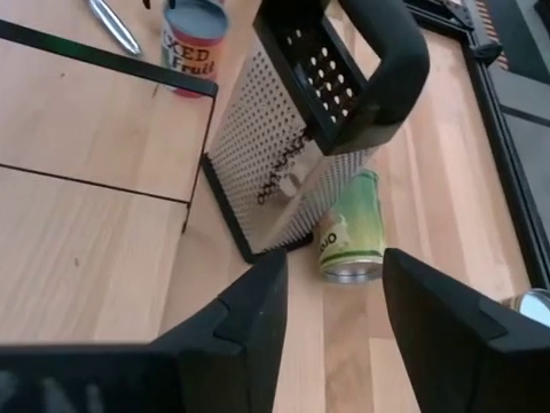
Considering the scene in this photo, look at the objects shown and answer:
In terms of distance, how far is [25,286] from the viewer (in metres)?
0.261

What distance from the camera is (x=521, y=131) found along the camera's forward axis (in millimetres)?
2203

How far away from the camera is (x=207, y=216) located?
1.210 feet

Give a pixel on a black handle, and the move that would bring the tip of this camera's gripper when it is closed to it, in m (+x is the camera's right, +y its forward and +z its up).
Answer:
[394,60], offset (0.039, 0.069, 0.090)

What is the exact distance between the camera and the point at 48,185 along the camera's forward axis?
295 millimetres

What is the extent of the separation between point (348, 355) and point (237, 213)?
169 mm

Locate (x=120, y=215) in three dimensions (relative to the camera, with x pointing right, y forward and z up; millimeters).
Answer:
(-120, 300, -7)

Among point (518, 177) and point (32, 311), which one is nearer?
point (32, 311)

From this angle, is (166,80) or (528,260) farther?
(528,260)

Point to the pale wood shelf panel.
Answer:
(54,168)

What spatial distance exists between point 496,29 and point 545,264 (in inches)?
117.02

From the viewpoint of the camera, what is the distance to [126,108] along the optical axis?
396mm

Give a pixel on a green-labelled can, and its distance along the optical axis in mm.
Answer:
(351, 231), 332 mm

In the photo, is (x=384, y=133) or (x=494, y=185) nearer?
(x=384, y=133)

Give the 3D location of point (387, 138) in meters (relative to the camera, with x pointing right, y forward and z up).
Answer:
(0.074, 0.239, 0.045)

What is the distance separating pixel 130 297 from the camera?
0.905ft

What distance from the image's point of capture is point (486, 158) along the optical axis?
1.739 ft

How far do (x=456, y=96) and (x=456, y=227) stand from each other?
0.245 metres

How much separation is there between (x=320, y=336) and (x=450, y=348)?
0.972 ft

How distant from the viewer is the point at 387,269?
9.9 centimetres
